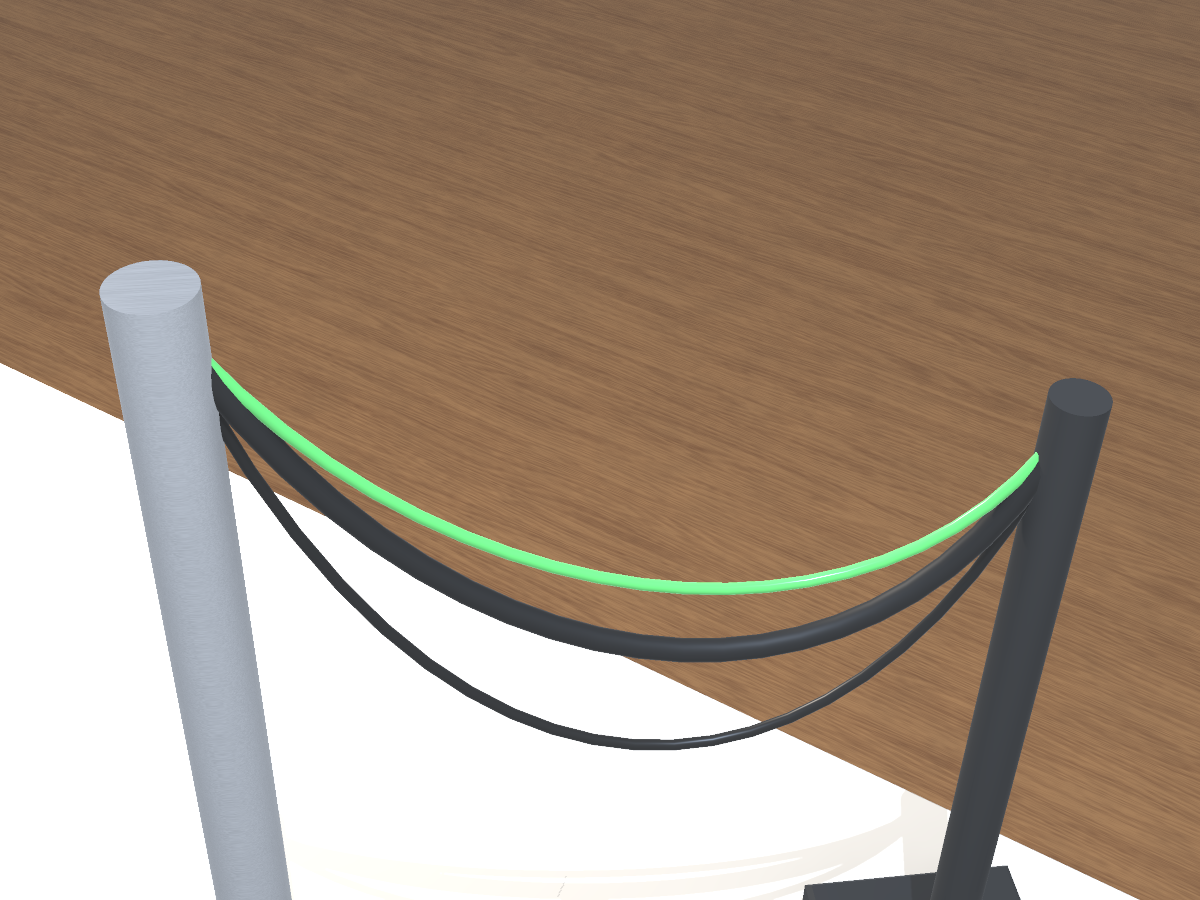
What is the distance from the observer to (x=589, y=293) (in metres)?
2.54

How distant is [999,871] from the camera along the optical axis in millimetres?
666

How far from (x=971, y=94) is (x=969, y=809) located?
2.66 m

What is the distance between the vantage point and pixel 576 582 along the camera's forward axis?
205.6cm

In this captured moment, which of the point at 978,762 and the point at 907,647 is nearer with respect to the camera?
the point at 907,647

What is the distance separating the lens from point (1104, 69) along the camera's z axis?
3151mm

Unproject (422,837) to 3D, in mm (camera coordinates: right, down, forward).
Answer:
(-71, 156, 692)

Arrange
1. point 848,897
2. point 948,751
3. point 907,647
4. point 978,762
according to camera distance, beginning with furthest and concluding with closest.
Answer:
point 948,751
point 848,897
point 978,762
point 907,647

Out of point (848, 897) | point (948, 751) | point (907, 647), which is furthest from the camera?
point (948, 751)

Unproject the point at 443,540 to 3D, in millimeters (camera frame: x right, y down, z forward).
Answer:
(-192, 111, 2109)

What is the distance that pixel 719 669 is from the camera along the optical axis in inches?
76.75

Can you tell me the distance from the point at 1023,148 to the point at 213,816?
2.62 meters

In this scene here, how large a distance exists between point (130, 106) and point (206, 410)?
269.7cm

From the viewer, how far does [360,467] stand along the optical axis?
2215 millimetres

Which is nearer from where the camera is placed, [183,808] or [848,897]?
[848,897]

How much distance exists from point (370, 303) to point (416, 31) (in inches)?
35.62

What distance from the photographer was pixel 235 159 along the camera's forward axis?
2.82 meters

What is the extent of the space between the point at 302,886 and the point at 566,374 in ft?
5.69

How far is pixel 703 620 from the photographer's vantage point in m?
2.01

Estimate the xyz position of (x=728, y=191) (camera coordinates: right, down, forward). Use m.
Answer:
(0.208, -0.418, 2.779)

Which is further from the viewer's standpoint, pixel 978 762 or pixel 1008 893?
pixel 1008 893

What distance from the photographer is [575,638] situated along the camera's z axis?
0.49 m

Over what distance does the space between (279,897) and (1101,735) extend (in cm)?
150.0
